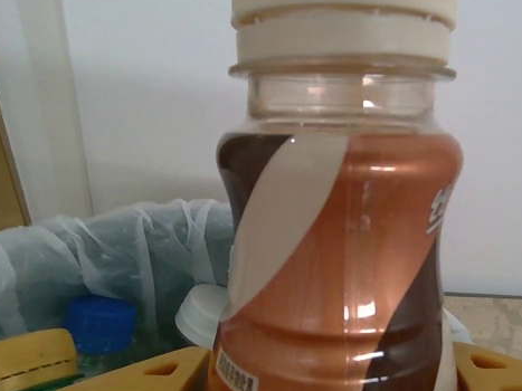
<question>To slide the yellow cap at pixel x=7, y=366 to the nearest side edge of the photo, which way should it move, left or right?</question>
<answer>left</answer>
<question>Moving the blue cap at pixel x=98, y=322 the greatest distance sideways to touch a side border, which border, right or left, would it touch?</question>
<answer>right</answer>
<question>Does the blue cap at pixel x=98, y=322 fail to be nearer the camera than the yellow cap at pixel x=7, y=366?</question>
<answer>yes</answer>
